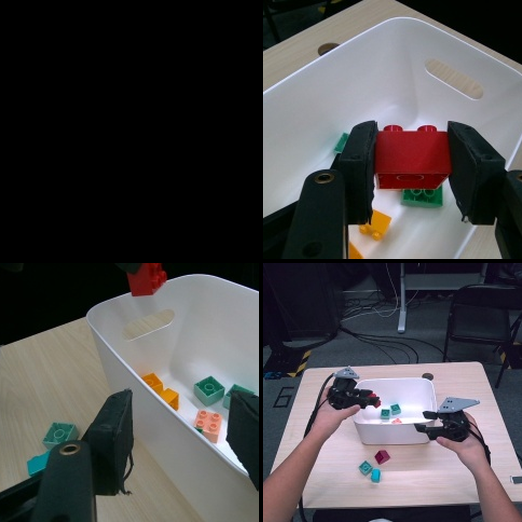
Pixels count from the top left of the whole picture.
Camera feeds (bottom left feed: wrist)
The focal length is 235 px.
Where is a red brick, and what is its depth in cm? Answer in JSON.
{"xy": [147, 278], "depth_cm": 17.9}
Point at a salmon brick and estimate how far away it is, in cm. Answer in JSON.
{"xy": [208, 423], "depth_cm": 28.9}
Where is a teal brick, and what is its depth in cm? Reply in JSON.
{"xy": [208, 389], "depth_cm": 32.9}
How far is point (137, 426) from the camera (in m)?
0.268
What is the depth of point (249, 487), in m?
0.099
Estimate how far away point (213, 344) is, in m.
0.349
